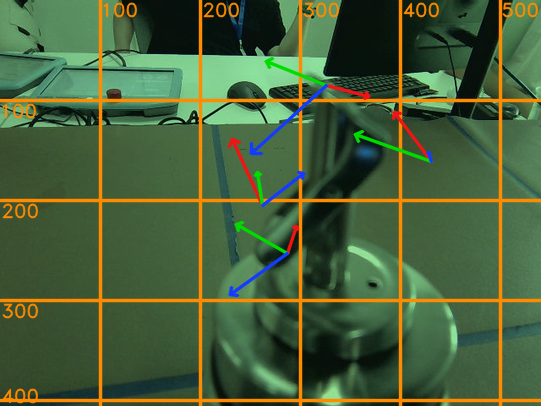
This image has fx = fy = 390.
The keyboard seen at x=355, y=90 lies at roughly 99.9 cm from the camera.
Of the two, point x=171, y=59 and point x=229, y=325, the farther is point x=171, y=59.
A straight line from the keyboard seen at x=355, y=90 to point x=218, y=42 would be 63.8 cm long.
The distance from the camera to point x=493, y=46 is 69.3 cm.
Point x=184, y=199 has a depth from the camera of 43.8 cm.
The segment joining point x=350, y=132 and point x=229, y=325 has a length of 8.9 cm.
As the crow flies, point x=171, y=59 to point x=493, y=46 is 81.3 cm.
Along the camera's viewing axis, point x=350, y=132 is 13.7 cm out.
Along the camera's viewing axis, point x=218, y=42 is 140.2 cm out.
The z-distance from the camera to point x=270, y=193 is 46.1 cm.
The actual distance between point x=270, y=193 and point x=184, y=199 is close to 9.9 cm.
